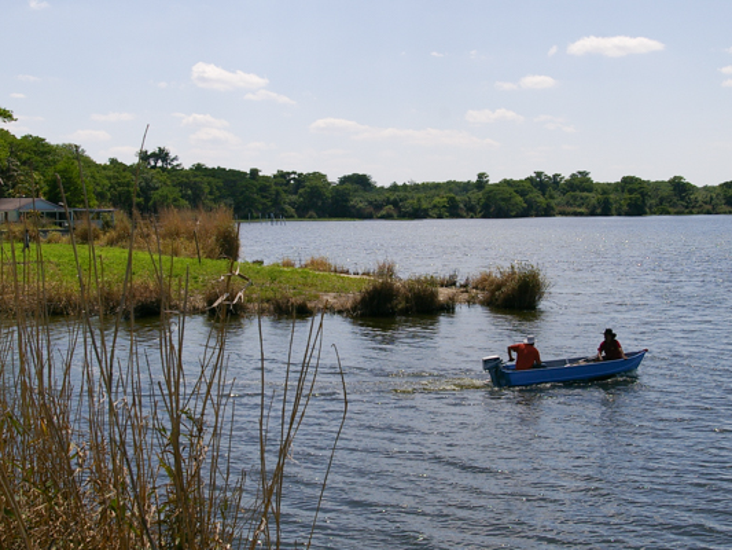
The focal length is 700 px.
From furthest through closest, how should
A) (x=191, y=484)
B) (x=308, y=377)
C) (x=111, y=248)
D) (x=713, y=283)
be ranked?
(x=713, y=283), (x=111, y=248), (x=308, y=377), (x=191, y=484)

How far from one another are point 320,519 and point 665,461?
6510 mm

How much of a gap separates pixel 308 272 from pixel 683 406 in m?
20.0

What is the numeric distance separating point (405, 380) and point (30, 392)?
13810 millimetres

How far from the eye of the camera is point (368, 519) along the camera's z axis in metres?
9.95

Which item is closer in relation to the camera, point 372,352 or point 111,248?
point 372,352

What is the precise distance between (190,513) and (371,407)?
11.9m

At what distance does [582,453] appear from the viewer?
41.9 ft

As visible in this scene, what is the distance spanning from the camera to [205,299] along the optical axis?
23875mm

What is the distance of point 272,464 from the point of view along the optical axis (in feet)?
38.4

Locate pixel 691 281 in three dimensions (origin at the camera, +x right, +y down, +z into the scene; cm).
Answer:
(2024, 39, 4320)

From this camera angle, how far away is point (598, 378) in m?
18.1

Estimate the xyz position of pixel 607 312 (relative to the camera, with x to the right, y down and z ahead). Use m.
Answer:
(10.36, 1.62, 29.86)

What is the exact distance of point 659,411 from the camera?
15.5m

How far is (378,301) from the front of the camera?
1063 inches

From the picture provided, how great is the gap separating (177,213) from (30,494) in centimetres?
3645

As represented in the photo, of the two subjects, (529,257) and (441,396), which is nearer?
(441,396)

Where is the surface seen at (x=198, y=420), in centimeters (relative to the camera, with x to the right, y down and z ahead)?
(-98, 85, 413)

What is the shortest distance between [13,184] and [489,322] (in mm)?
53101

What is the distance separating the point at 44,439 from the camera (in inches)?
170

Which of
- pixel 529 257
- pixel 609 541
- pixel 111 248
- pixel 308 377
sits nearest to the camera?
pixel 609 541

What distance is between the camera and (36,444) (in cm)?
441

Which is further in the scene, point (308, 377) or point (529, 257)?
point (529, 257)
